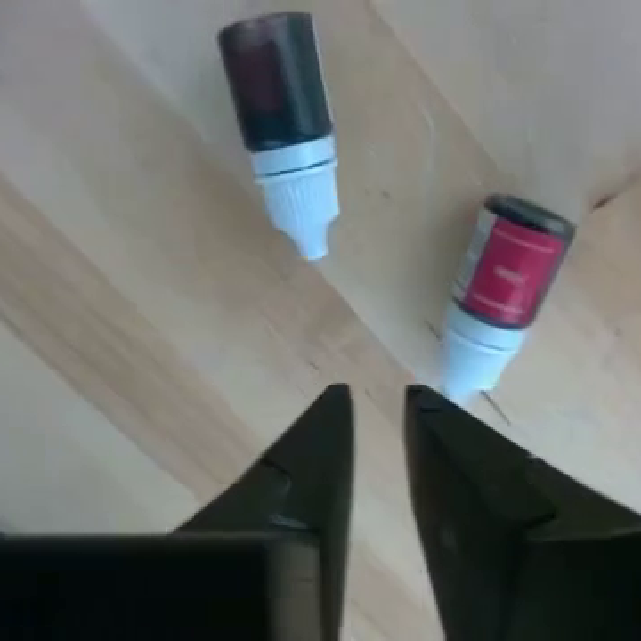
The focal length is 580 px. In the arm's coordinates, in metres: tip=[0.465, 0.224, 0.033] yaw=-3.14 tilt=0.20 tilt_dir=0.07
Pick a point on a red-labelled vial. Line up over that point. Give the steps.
Red-labelled vial: pixel (501, 282)
Where the gripper would land: (405, 340)
Offset right in the picture ≈ 0.019 m
Offset up in the picture ≈ 0.021 m
Picture right, in the arm's axes = (cos(yaw), sin(yaw)) = (cos(-3.14), sin(-3.14)) = (-1.000, -0.002)
Picture up, in the arm's axes = (-sin(yaw), cos(yaw)) = (0.002, -1.000)
Move = offset right × picture right + offset up × picture up = 0.019 × (-1.000, -0.002) + 0.021 × (0.002, -1.000) = (-0.019, -0.021) m
Target = tip + move = (0.465, 0.224) + (-0.019, -0.021) = (0.446, 0.203) m
Length of the move = √((-0.019)² + (-0.021)²) = 0.028 m
Already lined up (within 0.02 m)? 0.028 ≥ 0.02, so no
